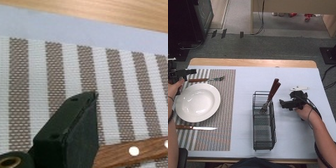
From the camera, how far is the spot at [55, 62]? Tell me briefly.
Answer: About 20 cm.
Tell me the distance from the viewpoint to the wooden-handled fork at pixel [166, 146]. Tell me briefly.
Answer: The camera is 17 cm from the wooden-handled fork at pixel [166, 146].
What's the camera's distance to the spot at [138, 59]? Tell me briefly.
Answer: Roughly 22 cm.
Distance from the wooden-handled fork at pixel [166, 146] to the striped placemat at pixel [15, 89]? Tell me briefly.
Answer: About 11 cm apart.
